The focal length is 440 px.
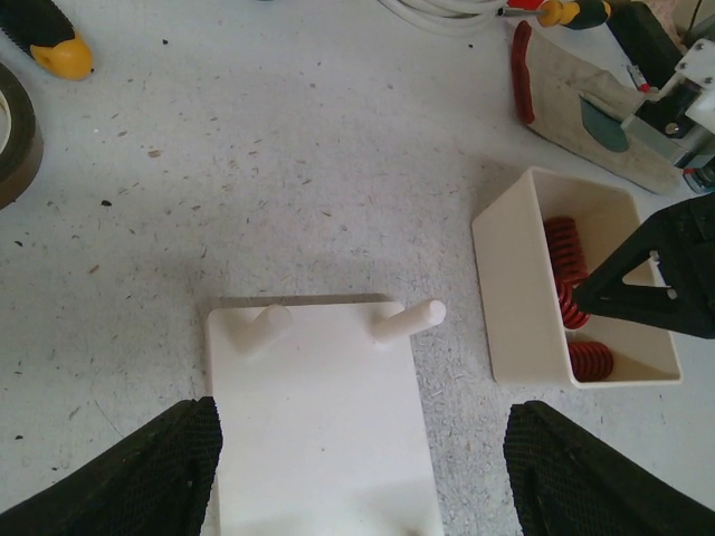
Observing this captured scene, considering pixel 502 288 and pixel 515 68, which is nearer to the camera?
pixel 502 288

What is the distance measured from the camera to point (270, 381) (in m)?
0.230

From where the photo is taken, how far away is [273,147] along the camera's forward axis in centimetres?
29.6

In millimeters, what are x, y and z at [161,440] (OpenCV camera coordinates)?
(-33, 27, 70)

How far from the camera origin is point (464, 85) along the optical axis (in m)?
0.405

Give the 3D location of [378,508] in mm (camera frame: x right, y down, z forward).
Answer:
(7, 126, 232)

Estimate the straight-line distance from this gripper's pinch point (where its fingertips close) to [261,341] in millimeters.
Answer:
119

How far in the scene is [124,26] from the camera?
27.8 centimetres

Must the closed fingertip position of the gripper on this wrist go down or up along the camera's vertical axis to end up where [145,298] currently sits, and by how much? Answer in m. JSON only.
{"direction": "up", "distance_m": 0.020}

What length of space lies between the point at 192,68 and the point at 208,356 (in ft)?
0.638

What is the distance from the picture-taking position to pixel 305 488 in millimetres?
220

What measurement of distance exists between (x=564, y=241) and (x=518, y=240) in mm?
69

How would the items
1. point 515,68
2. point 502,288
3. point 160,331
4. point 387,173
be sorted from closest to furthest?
point 160,331 → point 502,288 → point 387,173 → point 515,68

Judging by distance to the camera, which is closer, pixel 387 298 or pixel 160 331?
pixel 160 331

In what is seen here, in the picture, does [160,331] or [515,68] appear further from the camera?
[515,68]

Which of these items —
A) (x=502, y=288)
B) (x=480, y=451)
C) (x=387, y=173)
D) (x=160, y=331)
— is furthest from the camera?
(x=387, y=173)

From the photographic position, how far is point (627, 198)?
0.335m

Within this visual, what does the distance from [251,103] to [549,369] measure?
26.3 cm

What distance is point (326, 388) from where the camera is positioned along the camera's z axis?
9.52 inches

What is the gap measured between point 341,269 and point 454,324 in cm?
9.2

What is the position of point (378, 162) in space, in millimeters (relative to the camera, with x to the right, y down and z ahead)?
(10, -84, 330)

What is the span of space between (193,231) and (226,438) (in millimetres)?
116

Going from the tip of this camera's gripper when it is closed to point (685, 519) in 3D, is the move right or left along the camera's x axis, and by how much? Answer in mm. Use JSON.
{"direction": "right", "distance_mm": 37}

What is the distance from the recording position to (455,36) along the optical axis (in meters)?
0.424

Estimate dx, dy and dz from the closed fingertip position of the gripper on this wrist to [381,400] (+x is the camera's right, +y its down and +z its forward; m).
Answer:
(0.009, 0.040, 0.157)

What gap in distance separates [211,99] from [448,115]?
20.0 cm

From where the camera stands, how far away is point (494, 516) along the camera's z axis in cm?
27.6
